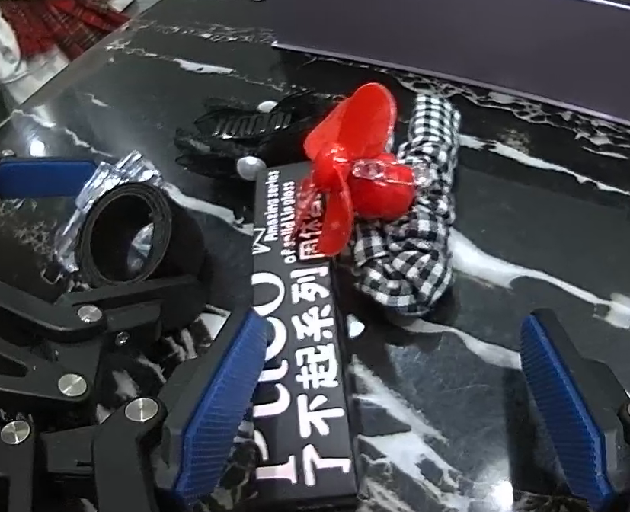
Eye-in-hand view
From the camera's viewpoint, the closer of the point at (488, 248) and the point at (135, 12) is the point at (488, 248).
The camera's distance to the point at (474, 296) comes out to 14.5 centimetres.
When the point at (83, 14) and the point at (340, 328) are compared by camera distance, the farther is the point at (83, 14).
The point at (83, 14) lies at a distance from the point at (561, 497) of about 97.8 centimetres.
